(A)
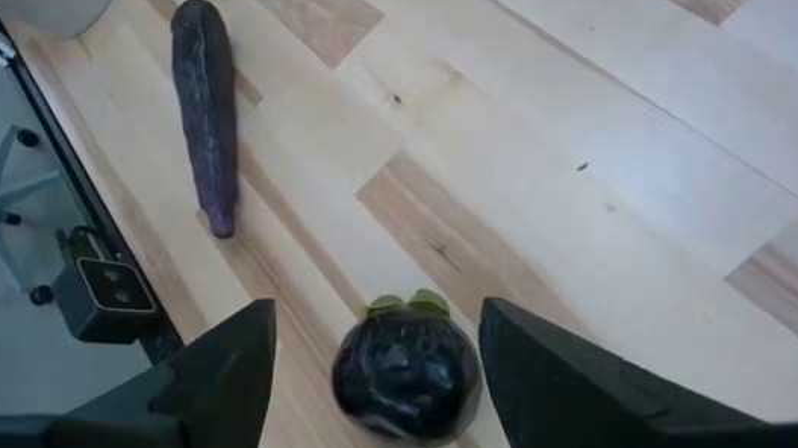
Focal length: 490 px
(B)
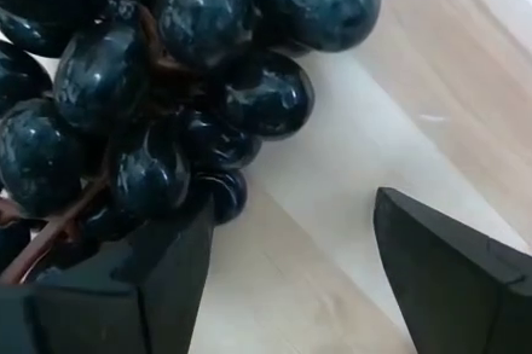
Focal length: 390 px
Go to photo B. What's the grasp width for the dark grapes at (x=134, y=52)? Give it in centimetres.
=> 1.6
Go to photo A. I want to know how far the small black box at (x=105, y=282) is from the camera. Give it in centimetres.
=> 29.6
